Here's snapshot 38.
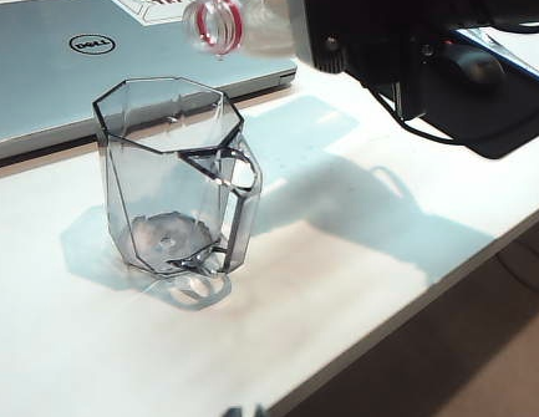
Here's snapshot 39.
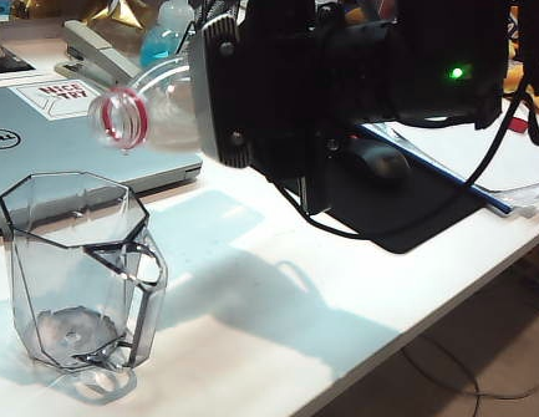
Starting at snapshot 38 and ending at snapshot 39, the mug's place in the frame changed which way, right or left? left
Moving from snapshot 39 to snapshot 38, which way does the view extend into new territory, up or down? down
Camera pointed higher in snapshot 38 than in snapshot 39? no
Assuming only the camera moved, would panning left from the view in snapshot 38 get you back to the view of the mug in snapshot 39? no
